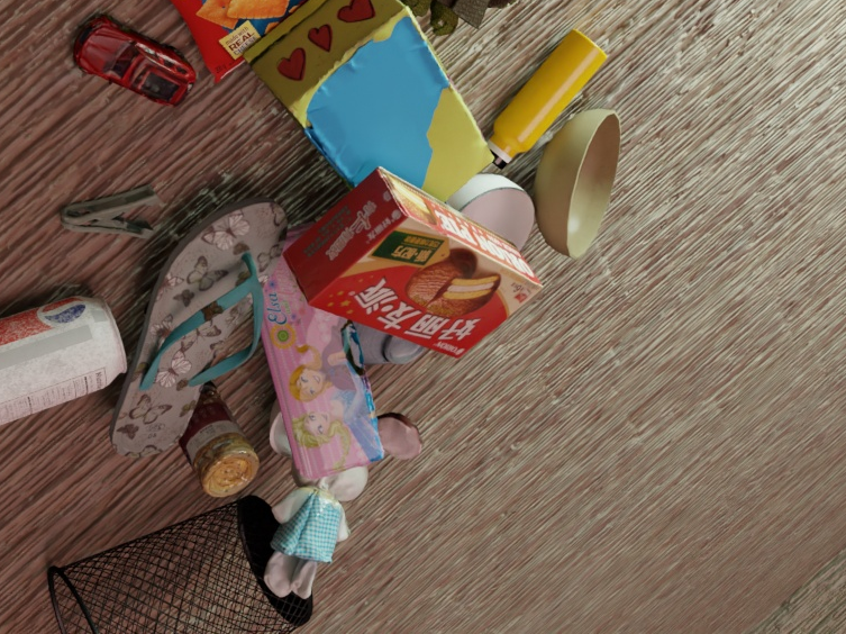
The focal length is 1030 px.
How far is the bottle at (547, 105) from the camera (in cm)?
97.5
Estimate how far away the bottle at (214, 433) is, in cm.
94.8
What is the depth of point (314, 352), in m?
0.910
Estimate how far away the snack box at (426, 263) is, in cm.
89.5
